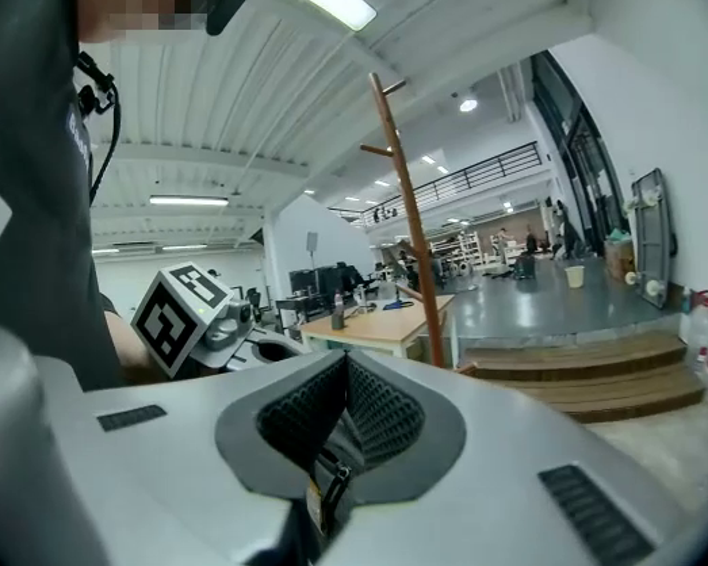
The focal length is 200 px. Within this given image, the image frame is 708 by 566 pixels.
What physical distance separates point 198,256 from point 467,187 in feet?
27.850

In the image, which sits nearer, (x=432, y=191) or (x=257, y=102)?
(x=257, y=102)

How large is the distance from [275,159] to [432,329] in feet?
10.043

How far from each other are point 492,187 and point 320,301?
21.089ft

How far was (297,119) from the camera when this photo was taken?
1.794m

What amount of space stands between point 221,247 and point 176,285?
5.778m

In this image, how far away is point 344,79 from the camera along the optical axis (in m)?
1.362

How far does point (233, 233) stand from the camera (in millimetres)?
4474

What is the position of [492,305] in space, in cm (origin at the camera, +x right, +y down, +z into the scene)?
(188.8, 34.8, 252.3)

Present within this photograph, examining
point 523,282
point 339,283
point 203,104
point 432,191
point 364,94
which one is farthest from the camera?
point 432,191

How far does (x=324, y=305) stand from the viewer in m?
3.319

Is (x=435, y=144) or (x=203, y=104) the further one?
(x=435, y=144)

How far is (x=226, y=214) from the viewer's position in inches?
147.19

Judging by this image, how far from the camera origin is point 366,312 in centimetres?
182.4

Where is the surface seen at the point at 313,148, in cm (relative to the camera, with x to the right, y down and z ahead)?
(-57.1, -185.7, 243.8)

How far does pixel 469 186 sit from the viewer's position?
19.800 ft

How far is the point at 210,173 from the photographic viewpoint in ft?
7.802
